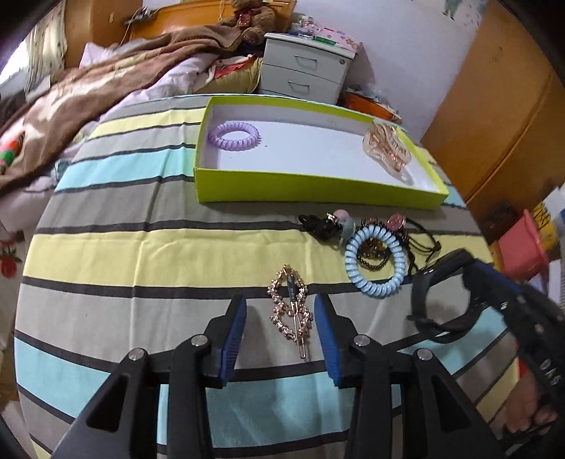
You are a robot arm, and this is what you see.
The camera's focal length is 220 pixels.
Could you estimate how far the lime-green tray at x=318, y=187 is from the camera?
0.169 m
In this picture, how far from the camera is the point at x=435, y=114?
0.946 m
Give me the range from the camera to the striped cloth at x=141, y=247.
0.135 m
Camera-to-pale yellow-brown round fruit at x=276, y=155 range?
Not visible
